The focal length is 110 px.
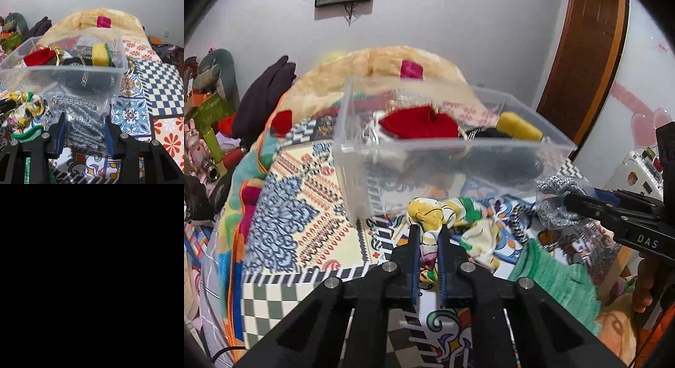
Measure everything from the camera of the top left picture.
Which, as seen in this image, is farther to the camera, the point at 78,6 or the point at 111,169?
the point at 78,6

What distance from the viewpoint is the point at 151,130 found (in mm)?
136

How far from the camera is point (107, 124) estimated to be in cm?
9.7

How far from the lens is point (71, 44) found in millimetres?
261

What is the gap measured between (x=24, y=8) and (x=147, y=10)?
1.810 m

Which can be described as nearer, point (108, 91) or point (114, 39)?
point (108, 91)

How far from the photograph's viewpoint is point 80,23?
556 millimetres

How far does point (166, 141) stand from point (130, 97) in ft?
0.328

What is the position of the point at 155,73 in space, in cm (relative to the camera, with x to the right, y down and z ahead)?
(15.0, -4.2, 21.5)

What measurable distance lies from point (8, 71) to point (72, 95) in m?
0.128

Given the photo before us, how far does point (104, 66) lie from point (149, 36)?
4.757ft

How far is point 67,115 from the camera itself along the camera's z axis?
0.384ft

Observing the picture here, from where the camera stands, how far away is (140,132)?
13.7cm

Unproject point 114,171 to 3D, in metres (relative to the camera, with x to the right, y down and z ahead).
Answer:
(0.030, 0.098, 0.104)

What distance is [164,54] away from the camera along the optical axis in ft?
3.220

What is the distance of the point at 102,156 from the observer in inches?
4.63

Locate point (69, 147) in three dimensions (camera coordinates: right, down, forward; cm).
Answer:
(-3.0, 7.6, 13.0)

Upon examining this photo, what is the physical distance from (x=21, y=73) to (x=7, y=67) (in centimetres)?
9.3

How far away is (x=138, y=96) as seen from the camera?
0.179 m

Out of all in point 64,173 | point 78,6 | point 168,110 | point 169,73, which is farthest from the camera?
point 78,6

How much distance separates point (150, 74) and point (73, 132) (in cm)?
20.0

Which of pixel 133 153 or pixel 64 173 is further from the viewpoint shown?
pixel 64 173

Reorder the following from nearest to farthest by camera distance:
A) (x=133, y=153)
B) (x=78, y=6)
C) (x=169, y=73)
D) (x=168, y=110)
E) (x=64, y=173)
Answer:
(x=133, y=153), (x=64, y=173), (x=168, y=110), (x=169, y=73), (x=78, y=6)
